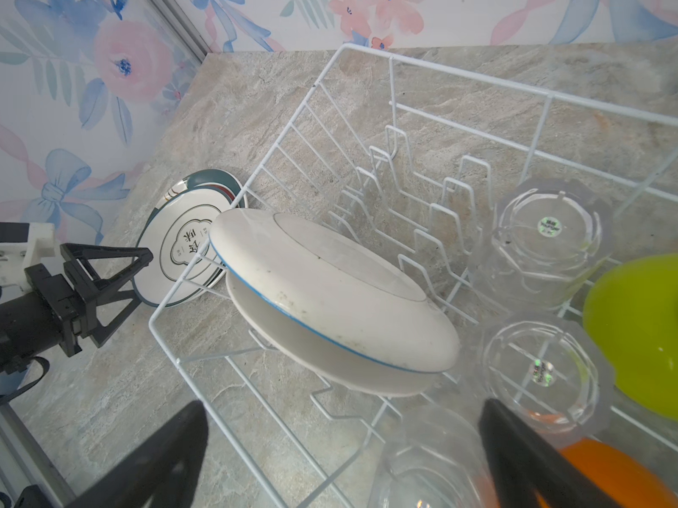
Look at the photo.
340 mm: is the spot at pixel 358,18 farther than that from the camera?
Yes.
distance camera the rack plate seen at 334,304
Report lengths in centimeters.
Roughly 14 cm from the viewpoint.
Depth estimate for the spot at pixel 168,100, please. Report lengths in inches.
Close to 25 in.
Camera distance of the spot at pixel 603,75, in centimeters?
It's roughly 31 cm from the lens.
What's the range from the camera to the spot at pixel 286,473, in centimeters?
Roughly 29 cm.
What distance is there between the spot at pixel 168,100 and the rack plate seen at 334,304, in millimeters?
Somewhere around 699 mm.
